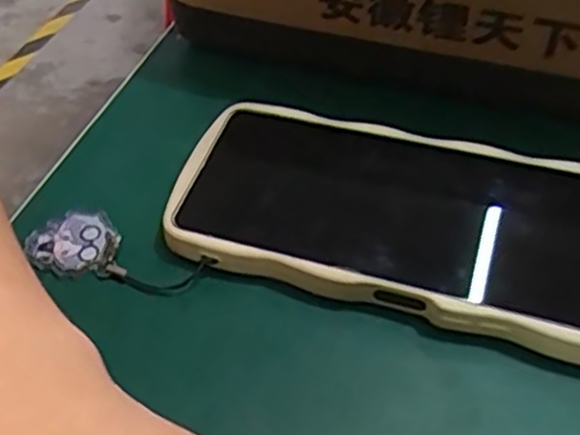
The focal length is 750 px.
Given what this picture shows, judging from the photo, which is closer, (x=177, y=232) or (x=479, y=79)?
(x=177, y=232)

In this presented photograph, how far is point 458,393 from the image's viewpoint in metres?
0.241

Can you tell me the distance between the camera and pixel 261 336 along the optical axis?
25.7 cm

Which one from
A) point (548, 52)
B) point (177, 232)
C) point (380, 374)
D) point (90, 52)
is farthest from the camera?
point (90, 52)

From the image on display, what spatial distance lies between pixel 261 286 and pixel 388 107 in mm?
125

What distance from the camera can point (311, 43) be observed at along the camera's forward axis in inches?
13.39

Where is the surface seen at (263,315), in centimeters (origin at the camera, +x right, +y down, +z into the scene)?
(-1.0, 3.3, 26.1)

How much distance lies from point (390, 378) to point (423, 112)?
144 millimetres

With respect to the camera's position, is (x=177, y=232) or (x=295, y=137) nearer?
(x=177, y=232)

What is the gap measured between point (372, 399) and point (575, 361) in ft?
0.208

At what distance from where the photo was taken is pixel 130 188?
0.976 ft

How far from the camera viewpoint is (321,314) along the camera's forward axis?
10.32 inches

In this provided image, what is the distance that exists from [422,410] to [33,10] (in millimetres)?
1716

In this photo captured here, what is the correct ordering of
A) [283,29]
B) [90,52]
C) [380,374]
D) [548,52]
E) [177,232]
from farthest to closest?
1. [90,52]
2. [283,29]
3. [548,52]
4. [177,232]
5. [380,374]

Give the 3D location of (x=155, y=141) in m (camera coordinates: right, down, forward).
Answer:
(-0.059, -0.033, 0.320)

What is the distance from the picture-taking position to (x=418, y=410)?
238 mm

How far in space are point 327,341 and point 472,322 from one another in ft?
0.153

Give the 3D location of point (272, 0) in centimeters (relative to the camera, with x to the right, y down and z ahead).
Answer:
(-0.8, -9.6, 32.7)

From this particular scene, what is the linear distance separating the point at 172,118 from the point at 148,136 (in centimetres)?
1.5

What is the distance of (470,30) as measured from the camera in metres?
0.306

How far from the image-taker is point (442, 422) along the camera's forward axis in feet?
0.773

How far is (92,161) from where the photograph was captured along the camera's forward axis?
31.3cm

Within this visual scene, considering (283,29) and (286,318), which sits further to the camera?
(283,29)
